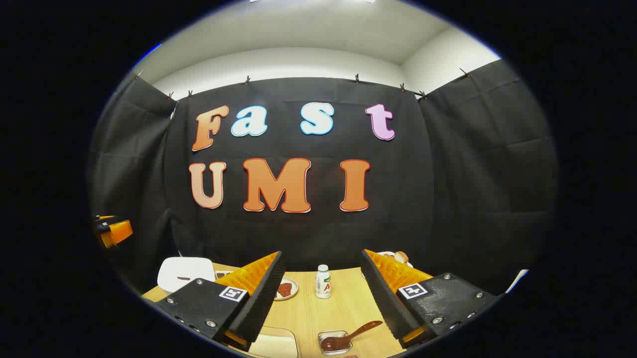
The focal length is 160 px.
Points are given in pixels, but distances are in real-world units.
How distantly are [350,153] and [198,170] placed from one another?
96.5 cm

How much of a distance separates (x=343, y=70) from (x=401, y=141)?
2.662 ft

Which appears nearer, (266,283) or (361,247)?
(266,283)

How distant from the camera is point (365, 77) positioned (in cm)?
101.3

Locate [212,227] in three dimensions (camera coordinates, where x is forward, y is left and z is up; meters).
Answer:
(0.817, 0.688, -0.327)

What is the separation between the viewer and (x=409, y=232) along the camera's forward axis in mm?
905

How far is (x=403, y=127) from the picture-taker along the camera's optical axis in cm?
95.0

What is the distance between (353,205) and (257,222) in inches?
21.76

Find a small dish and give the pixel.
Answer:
(323,336)

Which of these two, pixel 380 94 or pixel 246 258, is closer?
pixel 246 258

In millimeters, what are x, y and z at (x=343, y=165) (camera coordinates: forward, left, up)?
(889, -135, 113)

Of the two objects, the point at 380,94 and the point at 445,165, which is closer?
the point at 445,165

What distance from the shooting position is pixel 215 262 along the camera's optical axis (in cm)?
80.8

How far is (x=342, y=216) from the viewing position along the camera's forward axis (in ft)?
2.888

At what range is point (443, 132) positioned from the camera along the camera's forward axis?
0.818 meters

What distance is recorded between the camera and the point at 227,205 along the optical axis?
0.818 m

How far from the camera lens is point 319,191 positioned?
2.857 ft

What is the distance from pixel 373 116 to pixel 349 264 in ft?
3.574
